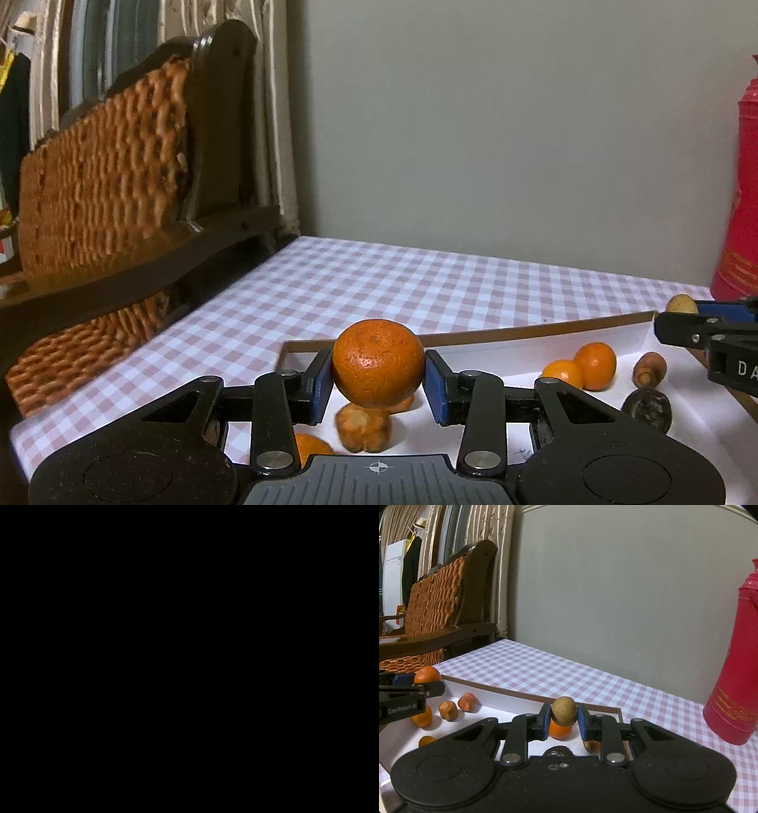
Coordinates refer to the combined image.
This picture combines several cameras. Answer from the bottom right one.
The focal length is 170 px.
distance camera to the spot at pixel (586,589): 46.5cm
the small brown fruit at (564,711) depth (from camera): 13.2cm
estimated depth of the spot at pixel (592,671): 45.9cm
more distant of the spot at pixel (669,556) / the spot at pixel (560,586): the spot at pixel (560,586)
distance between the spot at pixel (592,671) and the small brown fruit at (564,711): 33.5cm
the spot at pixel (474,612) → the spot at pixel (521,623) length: 19.0cm
